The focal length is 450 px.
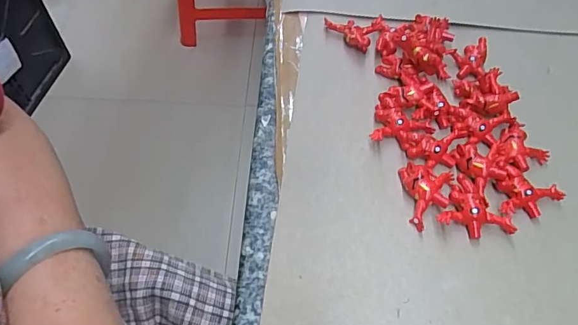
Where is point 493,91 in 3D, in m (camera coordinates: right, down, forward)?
(0.160, -0.056, 0.342)

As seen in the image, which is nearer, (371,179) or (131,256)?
(371,179)

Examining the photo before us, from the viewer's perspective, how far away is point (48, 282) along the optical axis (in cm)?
22.8

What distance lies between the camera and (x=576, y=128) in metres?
0.35

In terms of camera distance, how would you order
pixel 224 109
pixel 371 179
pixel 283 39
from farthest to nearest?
pixel 224 109 → pixel 283 39 → pixel 371 179

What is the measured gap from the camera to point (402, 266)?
28.1 centimetres

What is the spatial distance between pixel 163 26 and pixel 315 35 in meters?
1.33

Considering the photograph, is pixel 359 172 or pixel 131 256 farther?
pixel 131 256

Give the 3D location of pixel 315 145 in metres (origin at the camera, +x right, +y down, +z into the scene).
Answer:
(0.020, -0.012, 0.334)

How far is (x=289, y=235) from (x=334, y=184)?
1.99 inches

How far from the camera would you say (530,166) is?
0.33m

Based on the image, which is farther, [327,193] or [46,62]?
[46,62]

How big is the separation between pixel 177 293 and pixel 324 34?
253 millimetres

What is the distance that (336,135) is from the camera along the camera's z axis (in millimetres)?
339

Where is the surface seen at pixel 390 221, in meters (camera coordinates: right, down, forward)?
(0.070, 0.040, 0.304)

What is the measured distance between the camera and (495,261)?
28.8cm

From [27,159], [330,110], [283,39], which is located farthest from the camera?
[283,39]

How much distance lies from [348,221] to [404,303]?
6.3cm

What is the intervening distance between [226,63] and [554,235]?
137.5 cm

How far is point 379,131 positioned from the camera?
0.33 m

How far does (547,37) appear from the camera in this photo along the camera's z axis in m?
0.41

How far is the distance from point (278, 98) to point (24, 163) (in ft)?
0.60

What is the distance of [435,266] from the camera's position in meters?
0.28
